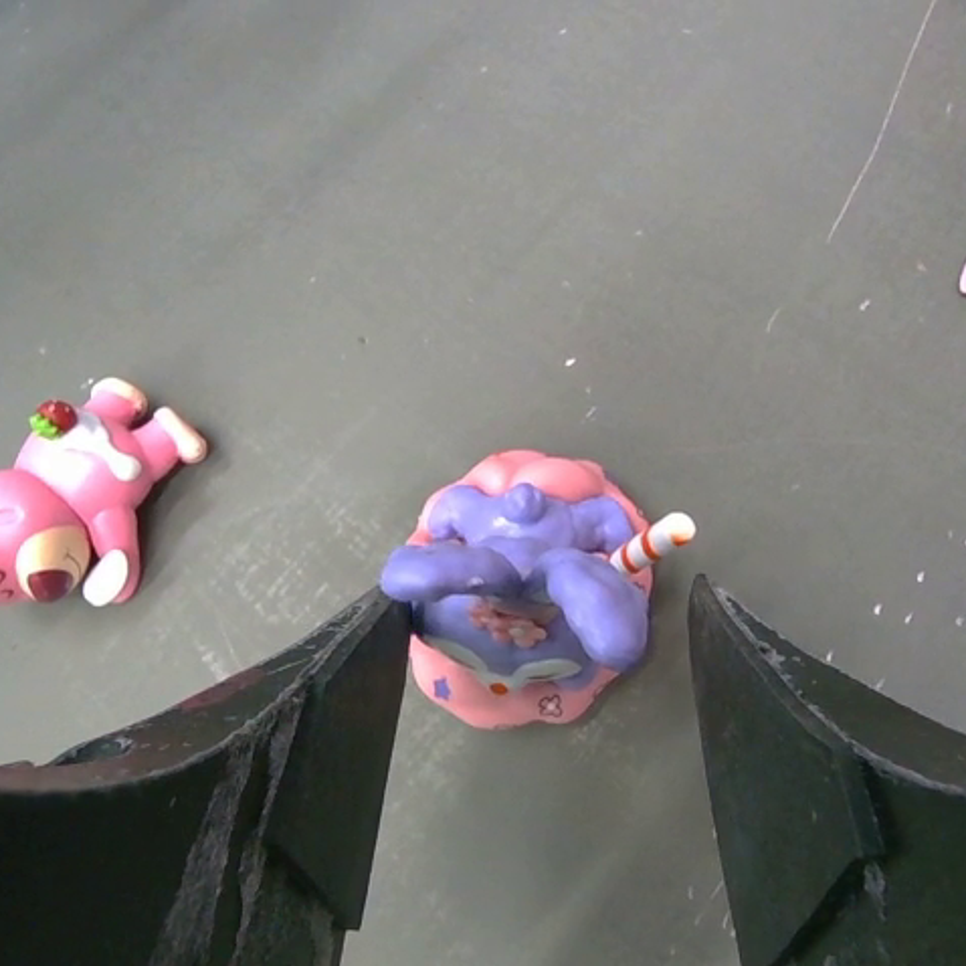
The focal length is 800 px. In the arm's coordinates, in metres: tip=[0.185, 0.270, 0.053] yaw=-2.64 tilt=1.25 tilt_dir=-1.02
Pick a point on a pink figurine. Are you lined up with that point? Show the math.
Pink figurine: at (19, 536)
Where the gripper would land, going straight down: (550, 599)
Error right in the picture: about -0.127 m
Error up in the picture: about 0.020 m
Picture right, in the arm's axes = (cos(yaw), sin(yaw)) = (cos(-2.64), sin(-2.64)) = (-0.877, -0.481)
Picture up, in the arm's axes = (-sin(yaw), cos(yaw)) = (0.481, -0.877)
Move = error right * picture right + error up * picture up = -0.127 * (-0.877, -0.481) + 0.020 * (0.481, -0.877) = (0.121, 0.044) m
New position = tip + move = (0.185, 0.270) + (0.121, 0.044) = (0.306, 0.314) m
Length of the move = sqrt(0.121^2 + 0.044^2) = 0.129 m
Lined up (within 0.02 m)? 0.129 >= 0.02, so no
